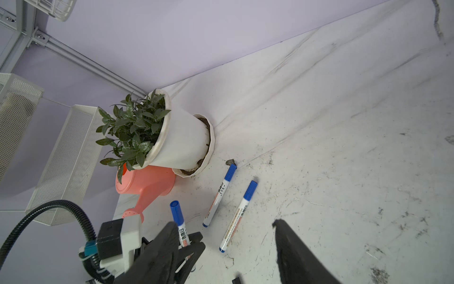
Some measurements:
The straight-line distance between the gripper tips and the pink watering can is 14.0 inches.
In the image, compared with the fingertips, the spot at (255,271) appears lower.
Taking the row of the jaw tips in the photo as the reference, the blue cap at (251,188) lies above it.
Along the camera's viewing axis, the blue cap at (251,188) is 11.7 inches out.
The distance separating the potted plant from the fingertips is 9.0 inches.
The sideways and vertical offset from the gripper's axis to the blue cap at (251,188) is 1.9 inches right and 4.8 inches down.
